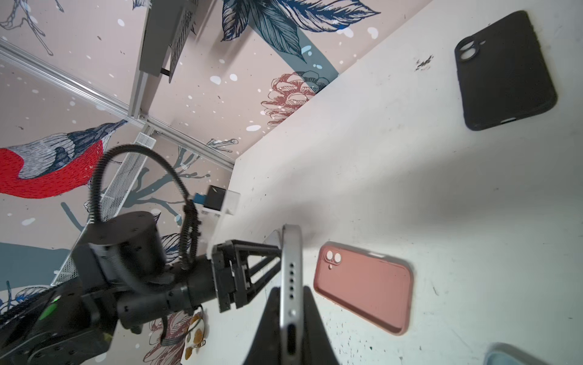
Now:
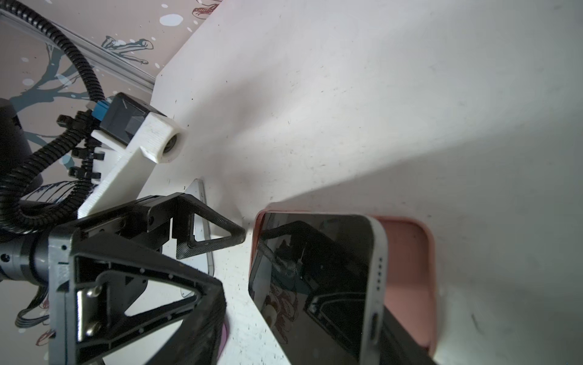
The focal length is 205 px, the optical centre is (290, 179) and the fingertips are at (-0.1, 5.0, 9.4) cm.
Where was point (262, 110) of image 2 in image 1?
[318, 186]
